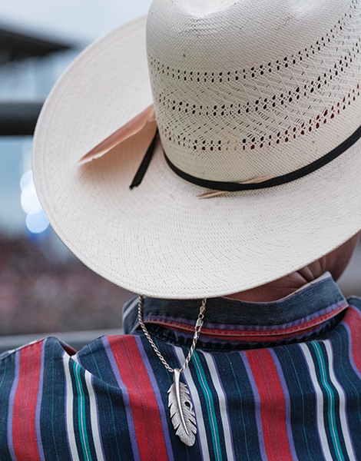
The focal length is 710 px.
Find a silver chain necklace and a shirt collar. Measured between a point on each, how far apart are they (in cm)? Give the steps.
Silver chain necklace: pixel (178, 388), depth ~ 54.5 cm
Shirt collar: pixel (246, 314), depth ~ 58.5 cm
Gap across the image ~ 7.6 cm
Depth gap = 58.5 - 54.5 = 4.0 cm
Straight-line distance = sqrt(gap across the image**2 + depth gap**2) = sqrt(7.6**2 + 4.0**2) = 8.6 cm
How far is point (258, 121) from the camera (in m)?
0.542
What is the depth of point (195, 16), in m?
0.530
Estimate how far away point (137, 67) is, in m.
0.710
